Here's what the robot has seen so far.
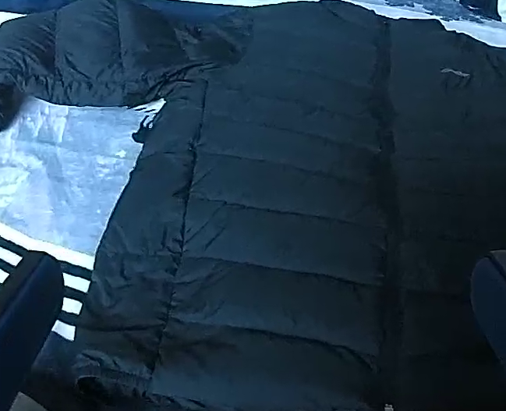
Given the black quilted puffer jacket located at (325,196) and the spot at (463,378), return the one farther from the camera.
black quilted puffer jacket located at (325,196)

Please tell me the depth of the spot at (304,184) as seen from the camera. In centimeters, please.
46.1

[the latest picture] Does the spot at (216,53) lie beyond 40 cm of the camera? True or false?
true

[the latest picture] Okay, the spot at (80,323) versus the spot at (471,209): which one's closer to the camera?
spot at (80,323)

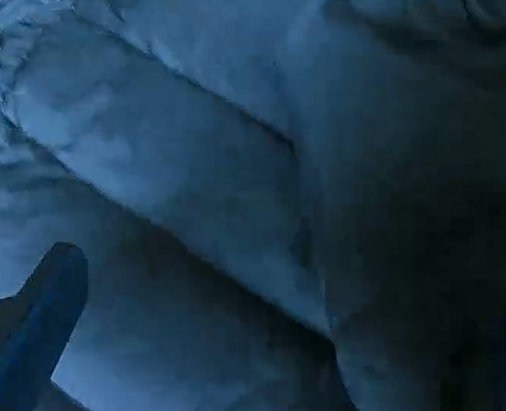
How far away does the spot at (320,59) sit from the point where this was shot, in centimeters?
17.3

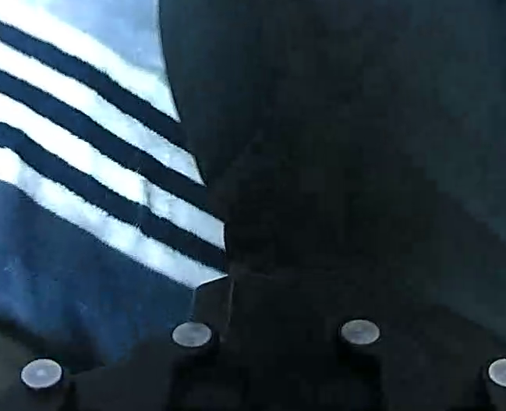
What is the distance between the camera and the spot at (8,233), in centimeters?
18.1

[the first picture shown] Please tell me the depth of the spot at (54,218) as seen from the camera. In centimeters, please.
45.7

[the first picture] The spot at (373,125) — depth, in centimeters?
53.0

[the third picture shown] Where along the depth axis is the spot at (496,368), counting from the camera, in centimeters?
7.4

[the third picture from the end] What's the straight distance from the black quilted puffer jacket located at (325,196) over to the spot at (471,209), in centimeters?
15.3

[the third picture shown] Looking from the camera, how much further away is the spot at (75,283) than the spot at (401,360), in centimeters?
11.1

